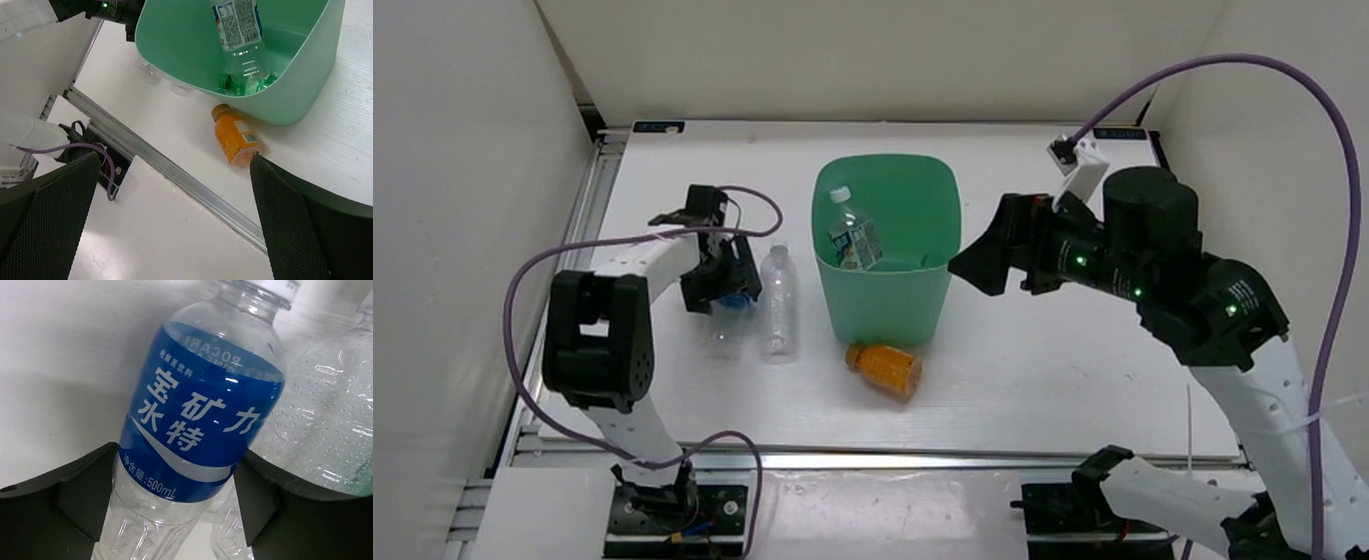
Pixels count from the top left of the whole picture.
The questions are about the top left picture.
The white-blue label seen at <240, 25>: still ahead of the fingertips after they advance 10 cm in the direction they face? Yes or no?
Yes.
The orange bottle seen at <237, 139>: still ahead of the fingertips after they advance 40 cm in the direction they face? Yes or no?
No.
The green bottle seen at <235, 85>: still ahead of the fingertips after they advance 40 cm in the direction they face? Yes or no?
No.
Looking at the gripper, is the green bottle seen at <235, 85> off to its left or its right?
Right.
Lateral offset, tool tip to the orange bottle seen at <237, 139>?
Right by 94 mm.
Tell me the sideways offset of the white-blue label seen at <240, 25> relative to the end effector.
Right by 85 mm.
